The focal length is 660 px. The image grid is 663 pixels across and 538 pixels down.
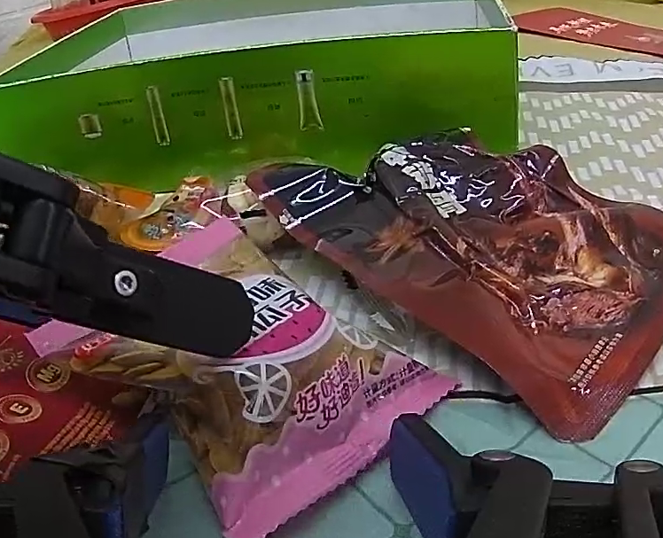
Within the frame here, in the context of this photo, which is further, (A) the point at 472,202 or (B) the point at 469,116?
(B) the point at 469,116

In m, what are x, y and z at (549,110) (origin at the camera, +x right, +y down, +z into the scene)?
(0.128, -0.092, 0.365)

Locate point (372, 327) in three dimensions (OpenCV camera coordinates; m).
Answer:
(0.013, 0.019, 0.214)

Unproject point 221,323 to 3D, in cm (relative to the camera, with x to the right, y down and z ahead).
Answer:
(-1.9, 0.9, 11.5)

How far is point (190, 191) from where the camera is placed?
0.888 ft

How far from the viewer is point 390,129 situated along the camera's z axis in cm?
29.0

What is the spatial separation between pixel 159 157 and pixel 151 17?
224 mm

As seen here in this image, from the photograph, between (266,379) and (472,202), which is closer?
(266,379)

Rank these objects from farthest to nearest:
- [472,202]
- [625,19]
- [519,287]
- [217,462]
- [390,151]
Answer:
[625,19] > [390,151] > [472,202] > [519,287] > [217,462]

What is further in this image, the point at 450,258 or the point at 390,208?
the point at 390,208

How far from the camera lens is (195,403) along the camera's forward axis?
16.0 centimetres

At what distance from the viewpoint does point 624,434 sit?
0.161m

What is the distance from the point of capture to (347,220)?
0.229 m

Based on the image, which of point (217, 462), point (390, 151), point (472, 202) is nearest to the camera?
point (217, 462)

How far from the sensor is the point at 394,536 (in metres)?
0.146

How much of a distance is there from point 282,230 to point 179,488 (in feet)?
0.362

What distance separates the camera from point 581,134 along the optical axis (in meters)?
0.334

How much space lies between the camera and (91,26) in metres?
0.435

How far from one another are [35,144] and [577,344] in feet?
0.909

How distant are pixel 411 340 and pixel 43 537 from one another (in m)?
0.150

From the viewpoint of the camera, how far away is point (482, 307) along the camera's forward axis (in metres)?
0.187

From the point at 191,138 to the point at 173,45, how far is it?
0.221 m
